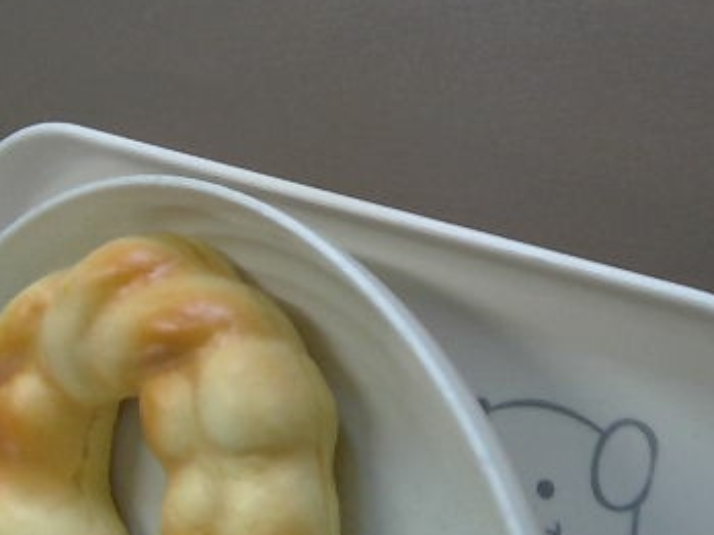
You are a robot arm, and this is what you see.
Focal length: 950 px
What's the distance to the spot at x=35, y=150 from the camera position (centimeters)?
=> 25.9
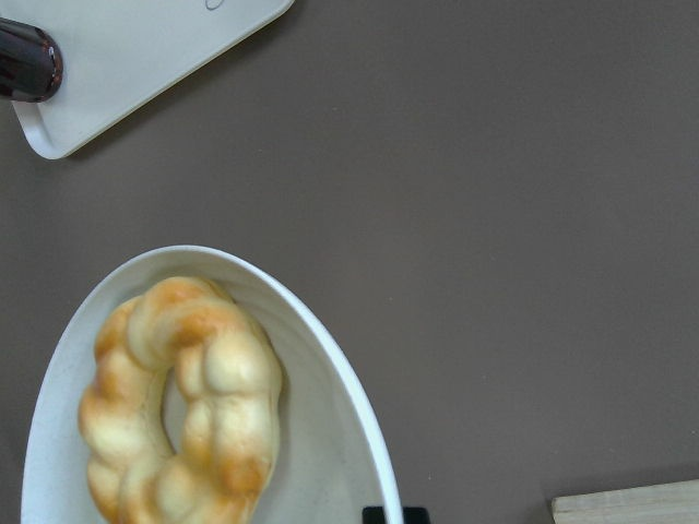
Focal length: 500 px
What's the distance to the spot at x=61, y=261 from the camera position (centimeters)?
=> 49.3
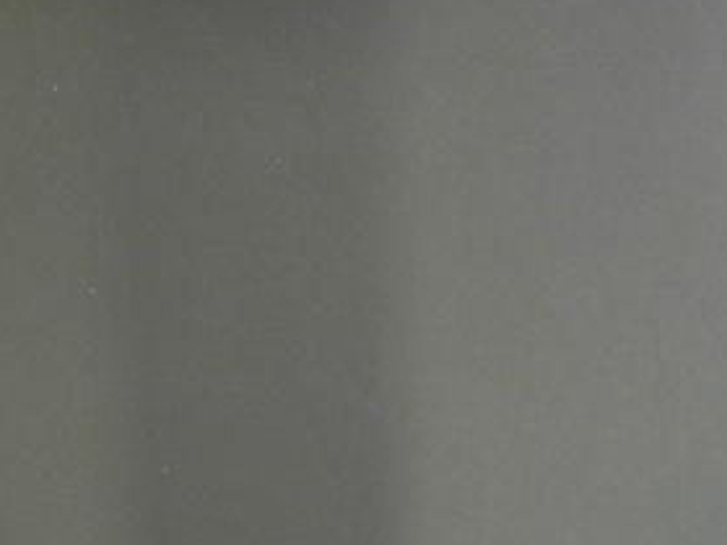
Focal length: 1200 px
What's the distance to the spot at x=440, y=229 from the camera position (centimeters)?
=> 40.6
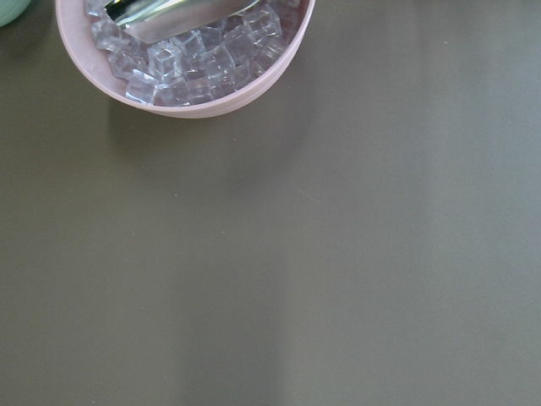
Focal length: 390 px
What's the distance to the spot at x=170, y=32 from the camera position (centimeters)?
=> 31.9
